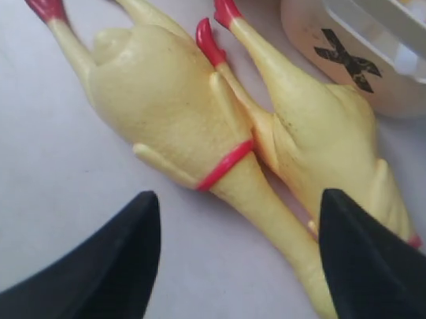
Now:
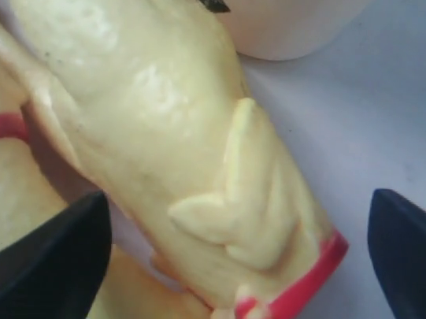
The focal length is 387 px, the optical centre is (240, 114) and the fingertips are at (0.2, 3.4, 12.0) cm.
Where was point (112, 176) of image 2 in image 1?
[306, 184]
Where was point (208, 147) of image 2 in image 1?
[363, 185]
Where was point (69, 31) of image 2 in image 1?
[303, 117]
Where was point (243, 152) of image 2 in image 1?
[381, 192]
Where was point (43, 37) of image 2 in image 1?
[289, 115]
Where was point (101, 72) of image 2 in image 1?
[316, 139]
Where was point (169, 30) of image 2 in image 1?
[350, 121]
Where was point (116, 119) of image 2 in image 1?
[318, 161]
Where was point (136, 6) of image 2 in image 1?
[335, 107]
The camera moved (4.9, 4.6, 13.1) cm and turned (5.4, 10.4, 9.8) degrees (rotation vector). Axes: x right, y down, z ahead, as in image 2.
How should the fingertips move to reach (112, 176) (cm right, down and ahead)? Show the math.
In image 1: (306, 184)
Lens distortion: small
With the camera's turn undone = (306, 184) rotated by (-5.4, -10.4, -9.8) degrees = (250, 214)
Disparity in x = 250 − 112 = 138 px
Pixels from centre = 250 − 240 = 10 px
Depth = (focal length × move right − pixels from centre × move ahead) / disparity = (387 × 4.9 − 10 × 13.1) / 138 = (1896.3 − 131) / 138 = 1765.3 / 138 = 12.8 cm
Right of the camera = (x − centre x) × depth / focal length = (112 − 240) × 12.8 / 387 = -4.2 cm
Down from the camera = (y − centre y) × depth / focal length = (176 − 114) × 12.8 / 387 = 2.1 cm
Offset = (right, down, depth) − fingertips = (-4.2, 2.1, 12.8) − (0.2, 3.4, 12.0) = (-4.4, -1.3, 0.8) cm
Between the fingers? maybe
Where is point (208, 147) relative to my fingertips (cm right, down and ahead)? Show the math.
In image 1: (363, 185)
Lens distortion: small
With the camera's turn undone = (363, 185) rotated by (-5.4, -10.4, -9.8) degrees = (304, 204)
Disparity in x = 304 − 208 = 96 px
Pixels from centre = 304 − 240 = 64 px
Depth = (focal length × move right − pixels from centre × move ahead) / disparity = (387 × 4.9 − 64 × 13.1) / 96 = (1896.3 − 838.4) / 96 = 1057.9 / 96 = 11.0 cm
Right of the camera = (x − centre x) × depth / focal length = (208 − 240) × 11.0 / 387 = -0.9 cm
Down from the camera = (y − centre y) × depth / focal length = (147 − 114) × 11.0 / 387 = 0.9 cm
Offset = (right, down, depth) − fingertips = (-0.9, 0.9, 11.0) − (0.2, 3.4, 12.0) = (-1.1, -2.5, -1.0) cm
Between the fingers? no
